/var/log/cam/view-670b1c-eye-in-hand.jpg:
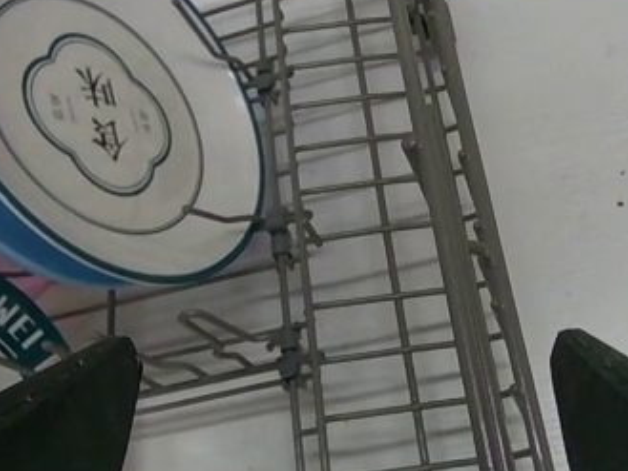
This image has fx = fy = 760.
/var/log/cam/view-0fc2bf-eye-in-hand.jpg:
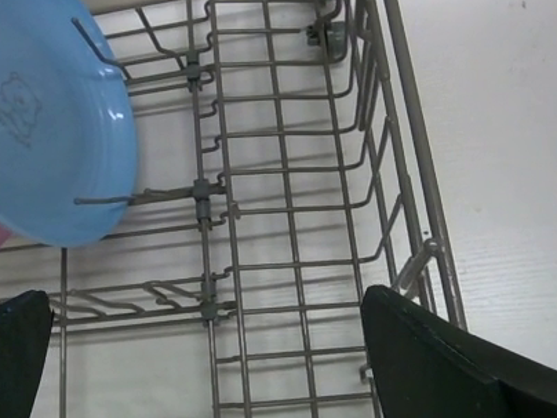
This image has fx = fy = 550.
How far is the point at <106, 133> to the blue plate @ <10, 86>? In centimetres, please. 8.3 centimetres
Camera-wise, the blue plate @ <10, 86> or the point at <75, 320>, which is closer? The blue plate @ <10, 86>
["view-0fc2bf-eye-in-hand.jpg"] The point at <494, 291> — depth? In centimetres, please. 39.5 centimetres
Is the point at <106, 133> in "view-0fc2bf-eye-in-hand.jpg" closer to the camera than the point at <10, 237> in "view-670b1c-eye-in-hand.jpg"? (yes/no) No
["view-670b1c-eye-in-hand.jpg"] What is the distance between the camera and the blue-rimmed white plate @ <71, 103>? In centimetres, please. 37.0 centimetres
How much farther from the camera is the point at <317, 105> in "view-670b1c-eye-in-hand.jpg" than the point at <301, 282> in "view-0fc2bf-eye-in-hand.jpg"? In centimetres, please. 6.5 centimetres
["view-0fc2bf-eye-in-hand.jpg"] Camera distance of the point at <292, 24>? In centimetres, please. 46.6 centimetres
